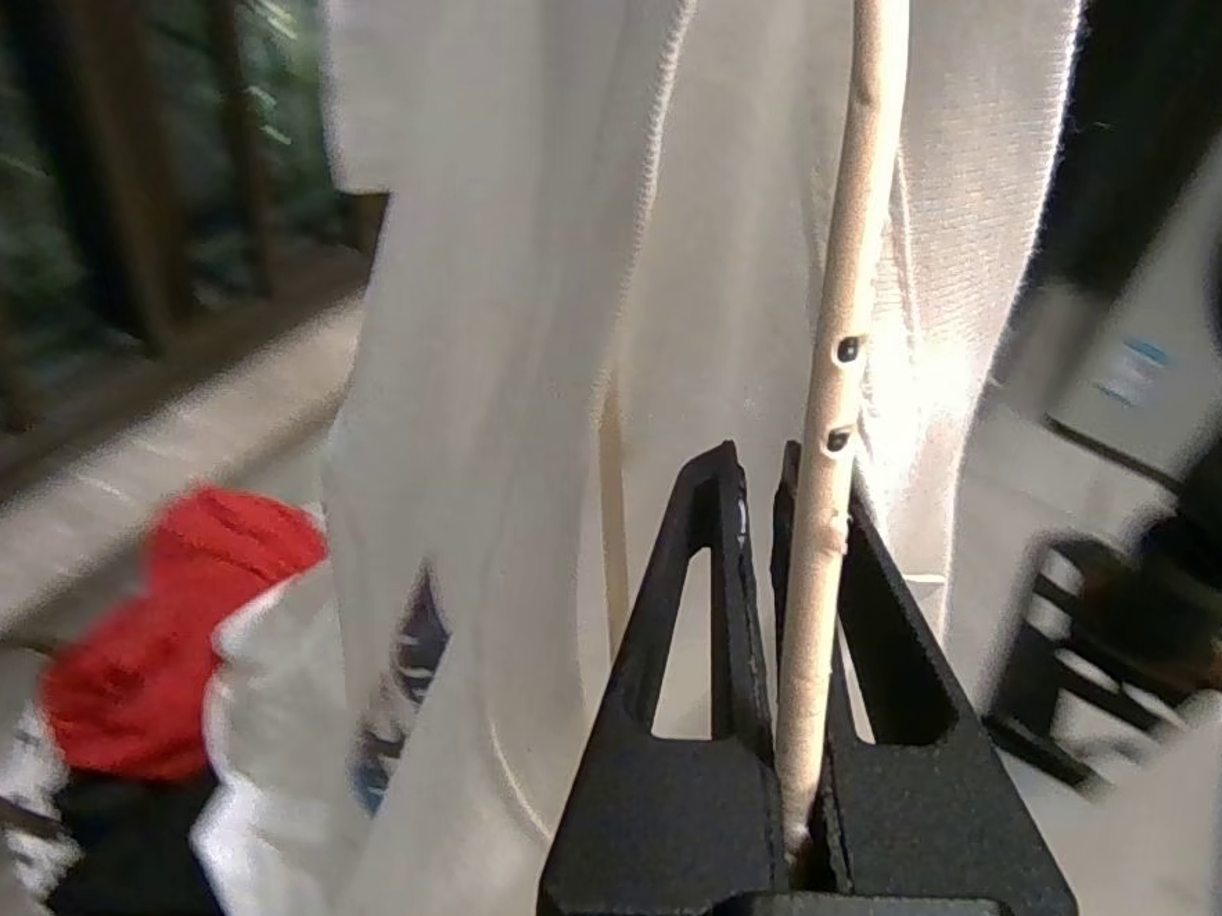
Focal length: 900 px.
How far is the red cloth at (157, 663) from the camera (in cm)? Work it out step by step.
Real span ≈ 20.8 cm
Edge pixels: (96, 771), (253, 495)
Apparent span = √((253 − 96)² + (771 − 495)²) = 318 px
Distance from the camera = focal length × real span ÷ apparent span = 900 × 20.8 ÷ 318 = 58.9 cm
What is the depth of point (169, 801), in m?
0.554
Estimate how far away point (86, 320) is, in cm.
79.5
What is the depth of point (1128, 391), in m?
1.386
